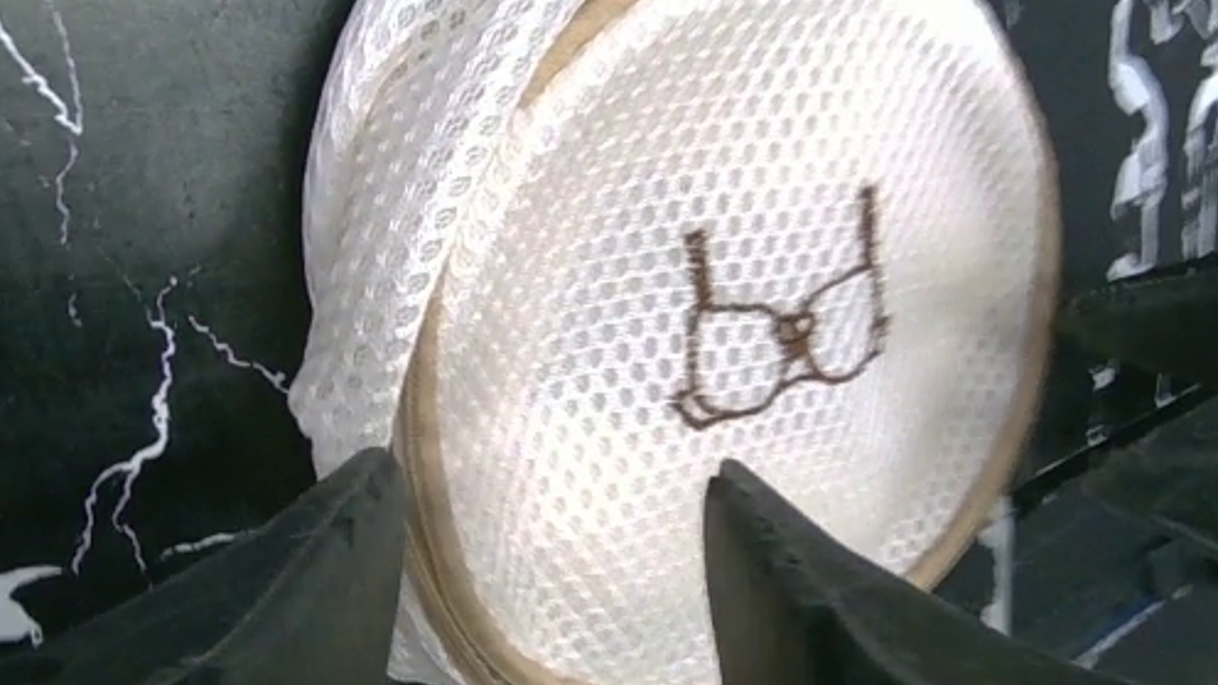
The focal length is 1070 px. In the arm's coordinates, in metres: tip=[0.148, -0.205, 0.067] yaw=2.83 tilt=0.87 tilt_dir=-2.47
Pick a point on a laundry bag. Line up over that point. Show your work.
Laundry bag: pixel (681, 239)
Spot straight below the gripper: (459, 433)
Error right in the picture ≈ 0.047 m
Error up in the picture ≈ 0.029 m
Picture right, in the arm's axes = (cos(yaw), sin(yaw)) = (cos(2.83), sin(2.83)) = (-0.952, 0.307)
Picture up, in the arm's axes = (-sin(yaw), cos(yaw)) = (-0.307, -0.952)
Move = error right × picture right + error up × picture up = 0.047 × (-0.952, 0.307) + 0.029 × (-0.307, -0.952) = (-0.054, -0.013) m
Target = tip + move = (0.148, -0.205) + (-0.054, -0.013) = (0.094, -0.218) m
Length of the move = √((-0.054)² + (-0.013)²) = 0.056 m
Lined up before moving (within 0.02 m)? 0.056 ≥ 0.02, so no
